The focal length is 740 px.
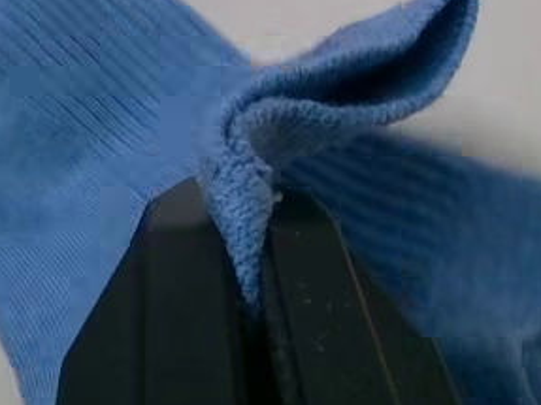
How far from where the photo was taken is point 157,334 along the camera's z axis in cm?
6.5

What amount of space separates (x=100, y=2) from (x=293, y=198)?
0.314 ft

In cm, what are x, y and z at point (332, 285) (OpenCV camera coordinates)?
(0.5, 0.7, 7.0)

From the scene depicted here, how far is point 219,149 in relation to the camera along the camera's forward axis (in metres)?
0.081

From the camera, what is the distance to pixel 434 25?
4.14 inches

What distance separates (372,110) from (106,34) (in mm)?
79

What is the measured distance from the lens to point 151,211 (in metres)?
0.076

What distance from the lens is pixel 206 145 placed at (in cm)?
8.2

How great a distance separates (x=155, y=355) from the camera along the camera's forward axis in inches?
2.50

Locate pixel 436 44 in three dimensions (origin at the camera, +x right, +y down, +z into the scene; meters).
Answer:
(0.023, -0.022, 0.104)

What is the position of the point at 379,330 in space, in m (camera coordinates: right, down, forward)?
(0.009, 0.011, 0.068)

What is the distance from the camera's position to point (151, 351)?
0.064 meters

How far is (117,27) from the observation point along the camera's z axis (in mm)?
152

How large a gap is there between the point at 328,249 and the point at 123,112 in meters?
0.085

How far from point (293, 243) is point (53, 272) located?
8.5 centimetres

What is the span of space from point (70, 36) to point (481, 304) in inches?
3.77

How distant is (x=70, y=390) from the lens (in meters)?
0.062
